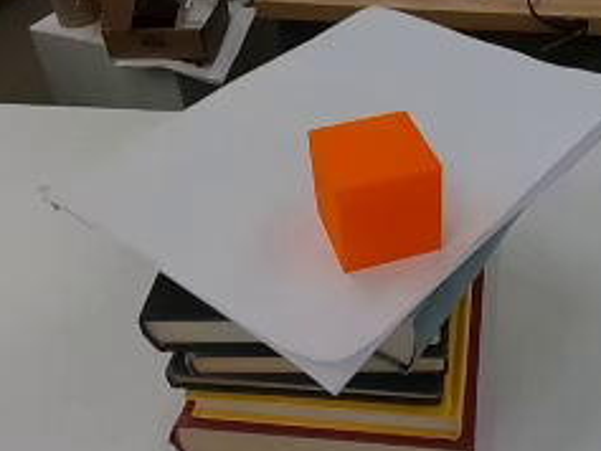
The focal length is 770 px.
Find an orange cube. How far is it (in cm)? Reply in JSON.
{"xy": [374, 188], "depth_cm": 33.3}
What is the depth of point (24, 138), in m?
0.760
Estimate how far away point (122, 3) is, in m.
1.445
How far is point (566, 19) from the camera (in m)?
1.179
